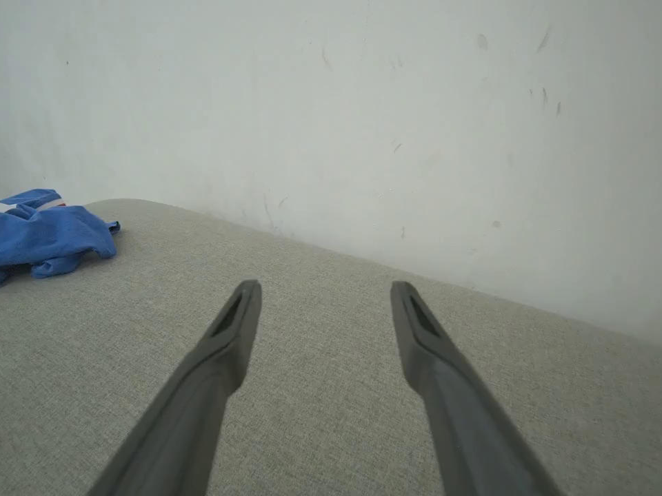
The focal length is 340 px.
The spot at pixel [512, 341] sits 31.5 cm from the camera.
The spot at pixel [489, 357] sits 29.0 cm from the camera.
The spot at pixel [281, 22] sits 47.2 cm from the camera.
The spot at pixel [523, 258] sits 46.4 cm from the camera.
The spot at pixel [296, 318] sits 31.3 cm from the camera.
The spot at pixel [603, 432] sits 23.4 cm from the camera.
In this image, the depth of the spot at pixel [123, 180] is roughly 80.7 cm.
